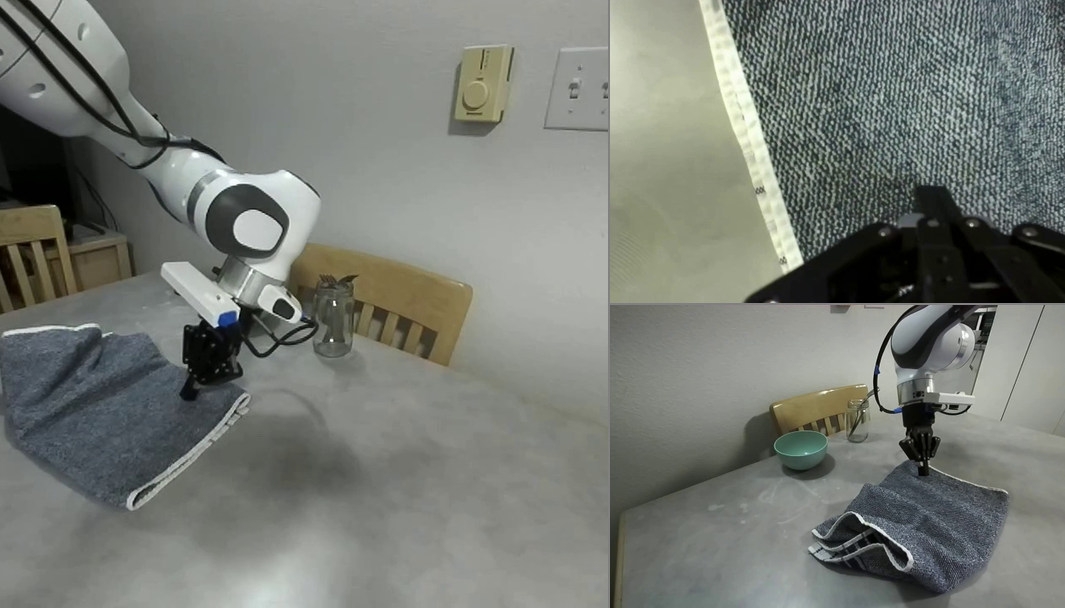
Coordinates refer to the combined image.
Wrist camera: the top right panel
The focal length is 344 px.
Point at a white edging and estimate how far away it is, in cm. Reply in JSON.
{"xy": [748, 140], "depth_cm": 18.5}
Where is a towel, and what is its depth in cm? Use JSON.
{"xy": [876, 117], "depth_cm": 19.2}
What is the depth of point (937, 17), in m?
0.204
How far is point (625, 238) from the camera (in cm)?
16.7
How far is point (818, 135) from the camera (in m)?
0.186
